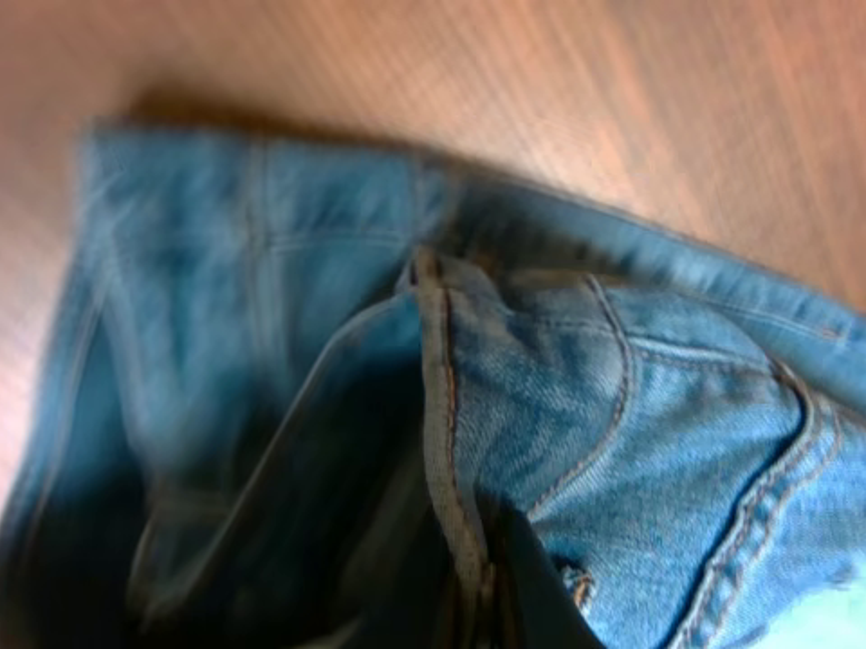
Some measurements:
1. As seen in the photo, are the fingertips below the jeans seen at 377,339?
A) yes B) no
A
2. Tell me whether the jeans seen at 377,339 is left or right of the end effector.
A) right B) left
B
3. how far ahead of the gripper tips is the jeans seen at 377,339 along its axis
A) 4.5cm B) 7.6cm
B
